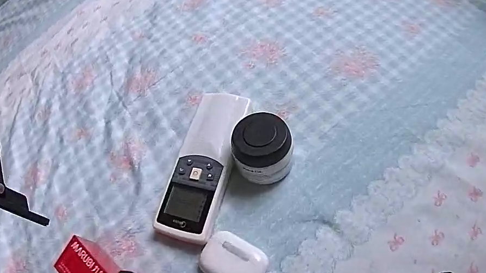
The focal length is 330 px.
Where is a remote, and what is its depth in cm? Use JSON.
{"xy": [195, 170], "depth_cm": 30.6}
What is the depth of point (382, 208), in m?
0.291
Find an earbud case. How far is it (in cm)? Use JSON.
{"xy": [234, 261], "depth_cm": 27.2}
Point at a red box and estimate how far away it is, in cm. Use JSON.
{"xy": [86, 269], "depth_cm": 25.4}
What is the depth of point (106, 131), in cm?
35.4
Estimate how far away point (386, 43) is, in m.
0.362
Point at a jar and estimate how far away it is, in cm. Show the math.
Position in the image: (262, 148)
Edge pixels: (261, 111), (261, 184)
Span in pixels = 184 - 111 = 73 px
Physical span ≈ 6.5 cm
Distance = focal length * physical span / span in pixels = 330 * 6.5 / 73 = 29.4 cm
